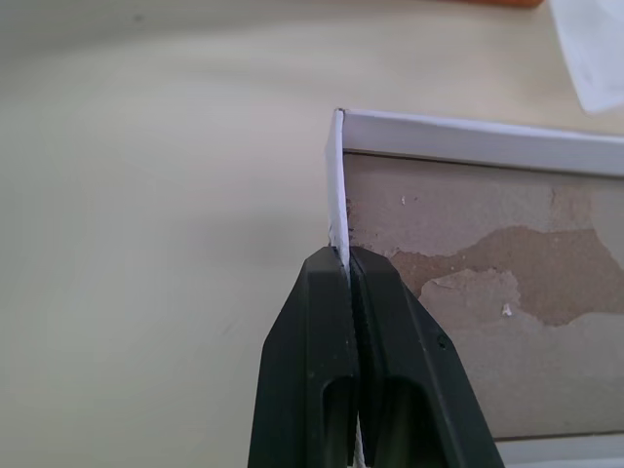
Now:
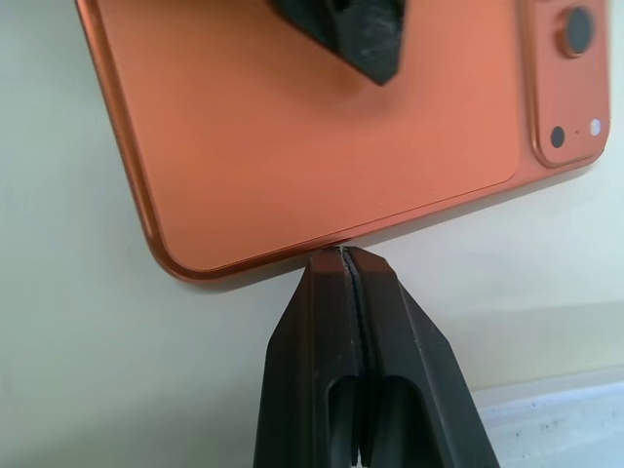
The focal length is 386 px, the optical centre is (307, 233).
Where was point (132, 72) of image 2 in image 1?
out of view
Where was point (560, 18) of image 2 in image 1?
out of view
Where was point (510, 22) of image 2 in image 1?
out of view
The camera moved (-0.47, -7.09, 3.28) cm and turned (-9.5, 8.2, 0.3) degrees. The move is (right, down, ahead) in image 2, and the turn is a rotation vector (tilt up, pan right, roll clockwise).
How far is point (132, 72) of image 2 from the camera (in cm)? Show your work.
Same point in image 1: out of view, so can't triangulate
Estimated depth ≈ 7.6 cm
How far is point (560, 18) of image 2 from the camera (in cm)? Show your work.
Same point in image 1: out of view, so can't triangulate
Estimated depth ≈ 12.1 cm
